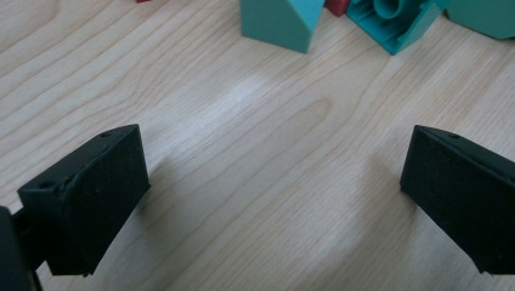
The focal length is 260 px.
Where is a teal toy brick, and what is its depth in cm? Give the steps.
Position in the image: (279, 21)
Edge pixels: (242, 26), (315, 26)
Apparent size = 315 − 242 = 73 px
Physical size ≈ 3.2 cm
Distance = focal length × physical size ÷ apparent size = 260 × 3.2 ÷ 73 = 11.4 cm
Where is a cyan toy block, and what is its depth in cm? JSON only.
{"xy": [396, 21], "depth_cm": 11.9}
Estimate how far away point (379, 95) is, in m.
0.109
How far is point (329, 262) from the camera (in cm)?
8.5
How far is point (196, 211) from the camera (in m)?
0.091
